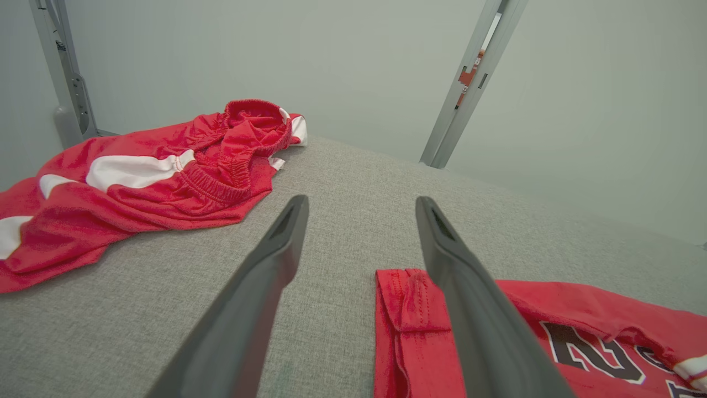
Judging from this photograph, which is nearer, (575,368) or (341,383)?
(341,383)

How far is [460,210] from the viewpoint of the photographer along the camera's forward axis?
0.329 metres

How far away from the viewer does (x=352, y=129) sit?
0.723 metres

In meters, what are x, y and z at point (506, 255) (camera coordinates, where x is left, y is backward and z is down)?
(-0.161, -0.277, 0.069)

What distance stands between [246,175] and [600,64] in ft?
2.565

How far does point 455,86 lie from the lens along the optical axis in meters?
0.642

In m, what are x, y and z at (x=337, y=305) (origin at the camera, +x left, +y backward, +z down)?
(0.011, -0.192, 0.083)

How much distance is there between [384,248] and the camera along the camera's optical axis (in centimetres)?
24.6

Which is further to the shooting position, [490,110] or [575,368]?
[490,110]

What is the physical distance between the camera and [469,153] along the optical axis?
72.5cm

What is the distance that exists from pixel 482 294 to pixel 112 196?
242mm

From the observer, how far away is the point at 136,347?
146 millimetres

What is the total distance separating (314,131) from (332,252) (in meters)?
0.556

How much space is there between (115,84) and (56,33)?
16.3 cm

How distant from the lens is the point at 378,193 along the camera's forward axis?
0.317m

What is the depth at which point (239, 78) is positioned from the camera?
0.685m

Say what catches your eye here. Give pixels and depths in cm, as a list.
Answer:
- metal frame post (469, 82): 63.4 cm

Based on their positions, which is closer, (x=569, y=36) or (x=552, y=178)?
(x=569, y=36)
